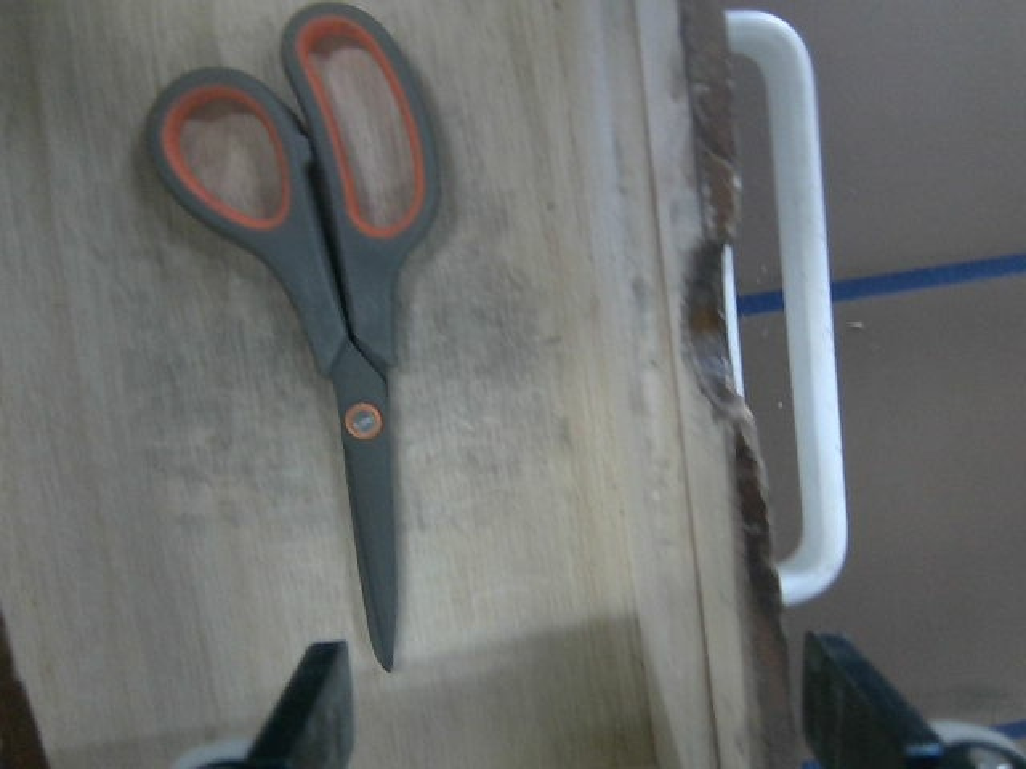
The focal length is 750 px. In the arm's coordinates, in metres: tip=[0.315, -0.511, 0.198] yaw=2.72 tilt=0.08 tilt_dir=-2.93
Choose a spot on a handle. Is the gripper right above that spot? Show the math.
Handle: pixel (760, 39)
Where the gripper would land: (539, 554)
Offset right in the image ≈ 0.059 m
Offset up in the image ≈ 0.147 m
Image right, in the arm's axes = (cos(yaw), sin(yaw)) = (cos(2.72), sin(2.72)) = (-0.912, 0.409)
Image up, in the arm's axes = (-sin(yaw), cos(yaw)) = (-0.409, -0.912)
Move = offset right × image right + offset up × image up = 0.059 × (-0.912, 0.409) + 0.147 × (-0.409, -0.912) = (-0.114, -0.110) m
Goal = tip + move = (0.315, -0.511) + (-0.114, -0.110) = (0.201, -0.621) m
Length of the move = √((-0.114)² + (-0.110)²) = 0.158 m
Lined up (within 0.02 m)? 0.158 ≥ 0.02, so no
